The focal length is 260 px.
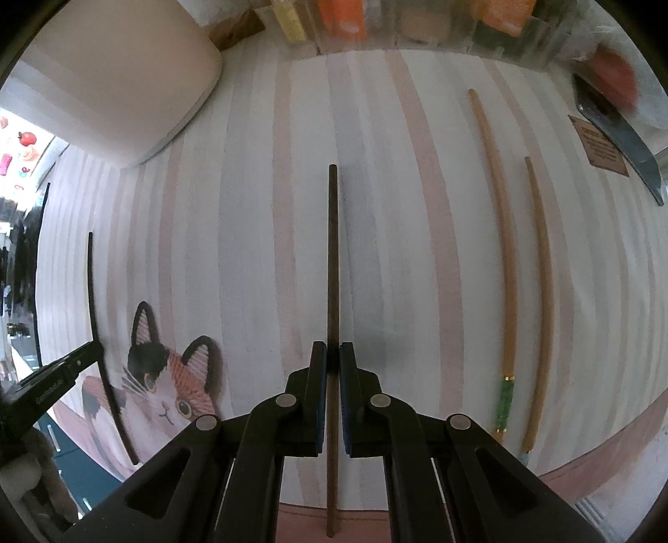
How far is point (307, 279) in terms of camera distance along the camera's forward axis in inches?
6.65

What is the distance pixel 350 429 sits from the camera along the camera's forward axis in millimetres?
70

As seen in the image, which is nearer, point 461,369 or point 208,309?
point 461,369

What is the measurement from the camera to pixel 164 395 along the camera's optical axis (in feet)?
0.644

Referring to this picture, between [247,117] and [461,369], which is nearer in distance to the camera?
[461,369]

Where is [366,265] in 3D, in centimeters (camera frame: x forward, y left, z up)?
(16.0, -2.1, 1.2)

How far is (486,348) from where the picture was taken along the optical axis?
14.2cm

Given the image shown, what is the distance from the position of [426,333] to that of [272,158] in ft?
0.546

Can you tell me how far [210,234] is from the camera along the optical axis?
0.612ft

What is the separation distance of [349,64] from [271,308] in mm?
219

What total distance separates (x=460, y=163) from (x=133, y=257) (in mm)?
307

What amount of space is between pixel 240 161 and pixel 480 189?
183 mm

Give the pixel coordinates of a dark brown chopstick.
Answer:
[332,259]

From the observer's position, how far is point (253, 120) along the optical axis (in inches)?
7.19

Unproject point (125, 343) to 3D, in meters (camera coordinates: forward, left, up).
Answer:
(0.210, 0.229, -0.065)

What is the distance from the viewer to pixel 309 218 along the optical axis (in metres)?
0.170

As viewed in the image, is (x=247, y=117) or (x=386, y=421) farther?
(x=247, y=117)

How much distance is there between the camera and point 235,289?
0.180m
